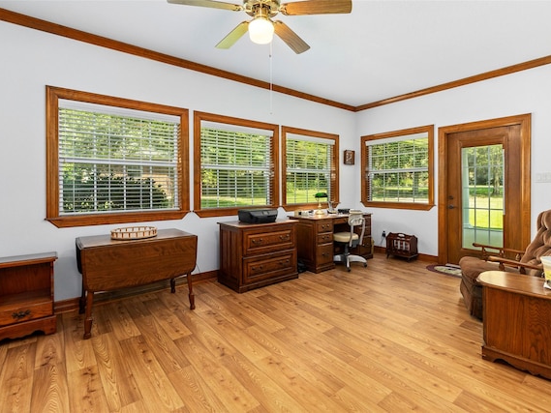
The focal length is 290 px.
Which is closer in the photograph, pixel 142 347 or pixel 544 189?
pixel 142 347

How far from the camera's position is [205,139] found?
3.74 m

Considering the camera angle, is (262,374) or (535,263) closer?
(262,374)

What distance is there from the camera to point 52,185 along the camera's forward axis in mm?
2788

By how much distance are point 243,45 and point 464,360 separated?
11.1 feet

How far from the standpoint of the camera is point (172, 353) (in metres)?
2.11

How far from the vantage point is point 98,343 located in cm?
226

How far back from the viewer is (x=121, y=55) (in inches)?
123

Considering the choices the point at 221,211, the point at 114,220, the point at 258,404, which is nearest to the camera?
the point at 258,404

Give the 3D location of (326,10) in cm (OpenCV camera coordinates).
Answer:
(36, -135, 202)

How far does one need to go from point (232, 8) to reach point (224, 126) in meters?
1.90

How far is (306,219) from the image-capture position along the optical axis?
13.5ft

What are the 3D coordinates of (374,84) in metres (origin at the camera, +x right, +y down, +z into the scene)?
(1.45, -1.79, 4.28)

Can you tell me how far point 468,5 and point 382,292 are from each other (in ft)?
9.13

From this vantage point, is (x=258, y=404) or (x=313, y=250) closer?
(x=258, y=404)

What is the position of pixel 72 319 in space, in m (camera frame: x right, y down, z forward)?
(-1.83, 1.02, 2.70)

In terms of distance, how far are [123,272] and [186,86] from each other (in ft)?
7.40

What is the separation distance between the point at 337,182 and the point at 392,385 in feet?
12.7

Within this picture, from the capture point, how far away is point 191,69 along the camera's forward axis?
11.7 feet

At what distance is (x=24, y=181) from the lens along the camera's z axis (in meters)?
2.67

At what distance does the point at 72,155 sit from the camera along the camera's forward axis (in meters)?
2.91

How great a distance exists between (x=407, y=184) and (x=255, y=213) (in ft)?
9.16

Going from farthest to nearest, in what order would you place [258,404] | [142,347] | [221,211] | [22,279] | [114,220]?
[221,211]
[114,220]
[22,279]
[142,347]
[258,404]
